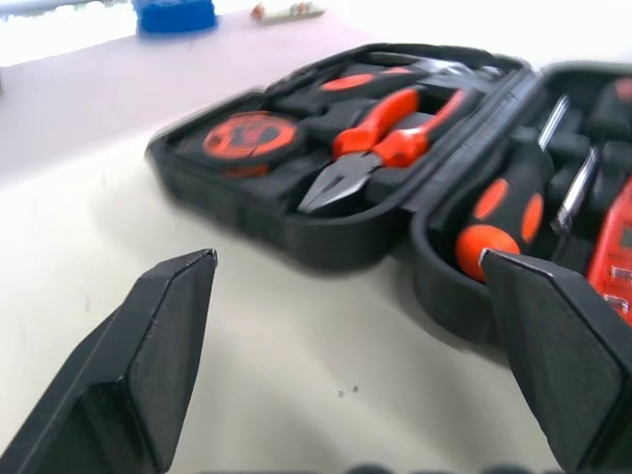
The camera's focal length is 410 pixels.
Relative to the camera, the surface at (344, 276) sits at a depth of 162 millimetres.
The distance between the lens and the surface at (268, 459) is 106 millimetres.
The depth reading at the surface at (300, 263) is 167 millimetres.
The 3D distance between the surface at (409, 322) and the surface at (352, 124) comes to 123 millimetres.
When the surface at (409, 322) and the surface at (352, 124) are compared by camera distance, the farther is the surface at (352, 124).
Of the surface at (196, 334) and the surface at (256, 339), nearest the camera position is the surface at (196, 334).
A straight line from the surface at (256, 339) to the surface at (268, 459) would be 40 millimetres long.
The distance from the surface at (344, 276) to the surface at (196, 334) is 82 millimetres.
